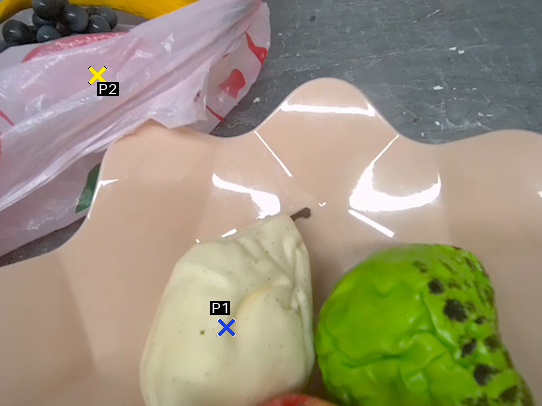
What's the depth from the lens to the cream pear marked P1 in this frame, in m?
about 0.124 m
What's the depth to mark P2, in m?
about 0.177 m
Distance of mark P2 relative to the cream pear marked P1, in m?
about 0.124 m
